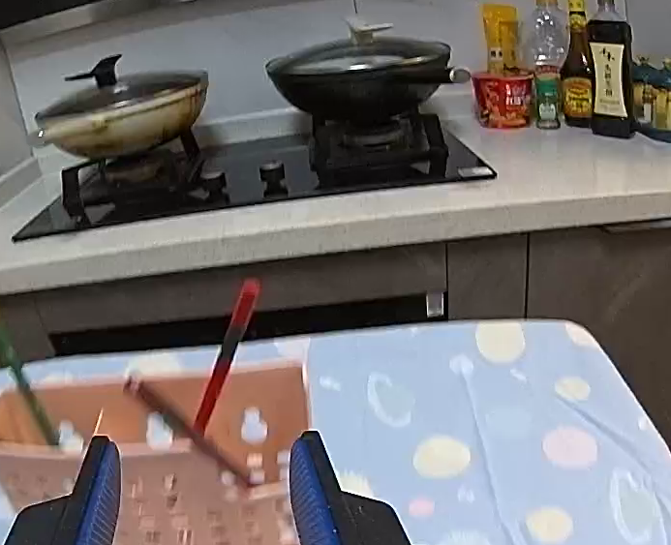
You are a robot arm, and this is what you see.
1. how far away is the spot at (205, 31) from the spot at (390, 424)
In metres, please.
1.002 metres
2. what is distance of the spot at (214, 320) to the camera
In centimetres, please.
82.7 centimetres
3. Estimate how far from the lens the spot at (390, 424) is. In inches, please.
19.3 inches
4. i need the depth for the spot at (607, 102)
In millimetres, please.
1023 millimetres
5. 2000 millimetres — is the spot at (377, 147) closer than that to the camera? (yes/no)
Yes
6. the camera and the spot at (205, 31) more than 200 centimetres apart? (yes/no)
No
